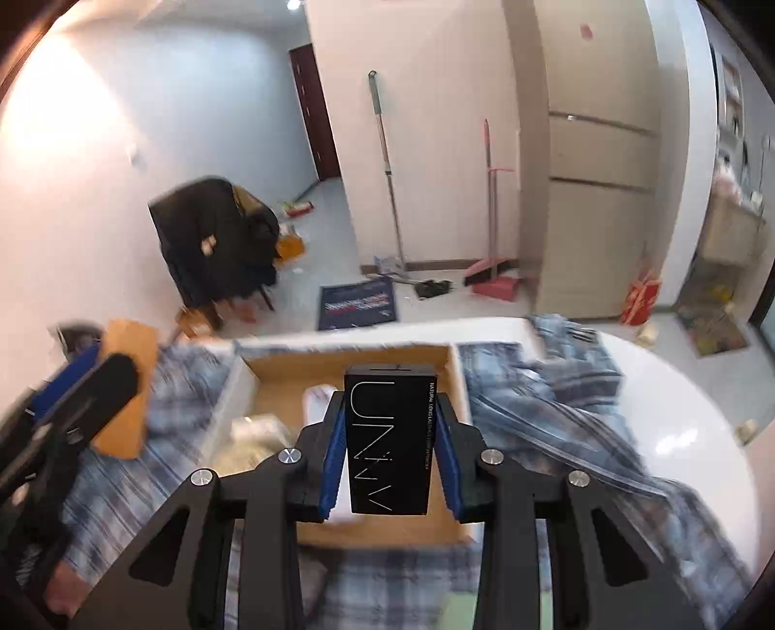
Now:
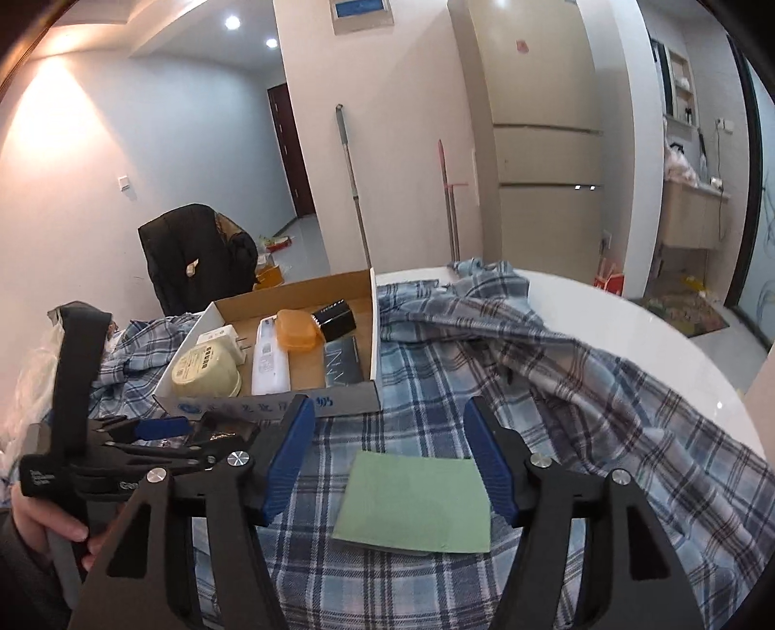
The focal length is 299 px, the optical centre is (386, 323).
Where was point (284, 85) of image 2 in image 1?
[308, 46]
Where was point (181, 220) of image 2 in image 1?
[195, 195]
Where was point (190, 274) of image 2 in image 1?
[206, 252]
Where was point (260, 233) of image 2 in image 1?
[279, 198]
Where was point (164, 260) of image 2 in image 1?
[177, 235]
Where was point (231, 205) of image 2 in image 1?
[250, 170]
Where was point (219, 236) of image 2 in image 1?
[237, 211]
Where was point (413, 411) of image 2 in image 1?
hidden
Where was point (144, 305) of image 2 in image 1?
[155, 279]
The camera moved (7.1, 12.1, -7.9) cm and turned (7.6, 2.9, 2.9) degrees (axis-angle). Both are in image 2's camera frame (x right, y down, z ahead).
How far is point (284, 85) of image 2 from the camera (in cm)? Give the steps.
Same point in image 1: (308, 46)
Lens distortion: too large to triangulate
Depth by eye ≈ 305.7 cm
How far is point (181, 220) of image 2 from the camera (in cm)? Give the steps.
Same point in image 1: (195, 195)
Lens distortion: too large to triangulate
Depth by eye ≈ 119.9 cm
